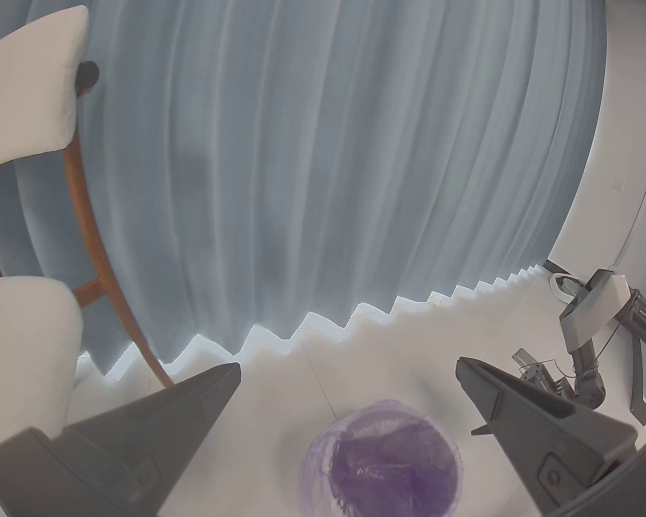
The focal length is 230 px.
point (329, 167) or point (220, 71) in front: point (220, 71)
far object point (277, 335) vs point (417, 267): point (417, 267)
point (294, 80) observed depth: 367 mm
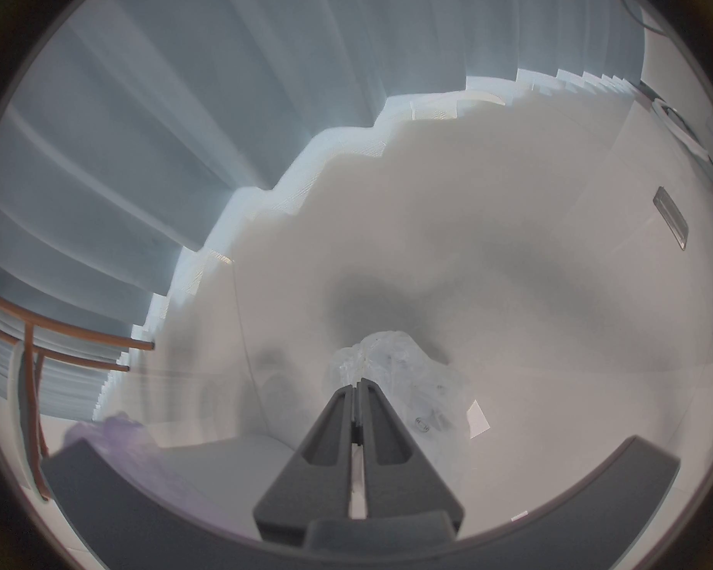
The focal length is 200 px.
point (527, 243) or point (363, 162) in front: point (527, 243)
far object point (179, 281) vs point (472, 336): point (179, 281)
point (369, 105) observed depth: 262 mm
